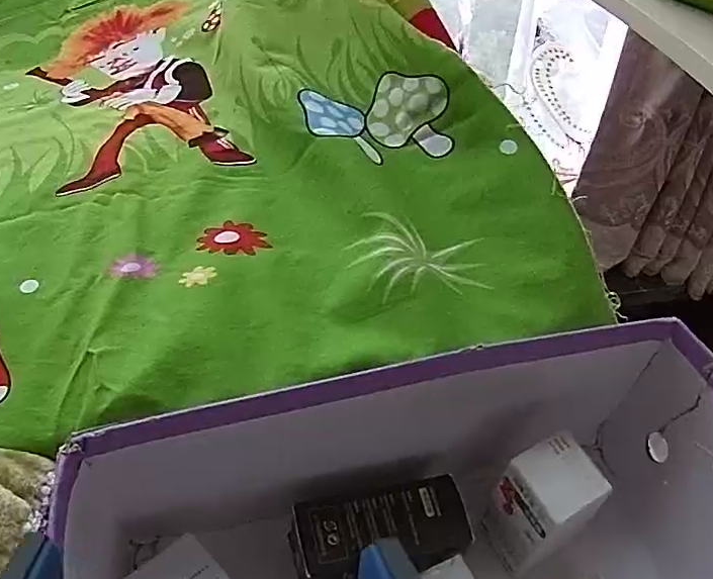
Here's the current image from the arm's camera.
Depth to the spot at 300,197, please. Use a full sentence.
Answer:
The spot at 300,197 appears at a camera distance of 339 mm.
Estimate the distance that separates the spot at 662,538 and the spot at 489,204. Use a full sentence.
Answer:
A string stretched from the spot at 662,538 to the spot at 489,204 would measure 210 mm.
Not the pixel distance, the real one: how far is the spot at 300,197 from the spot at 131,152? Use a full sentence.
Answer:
The real-world distance between the spot at 300,197 and the spot at 131,152 is approximately 116 mm.
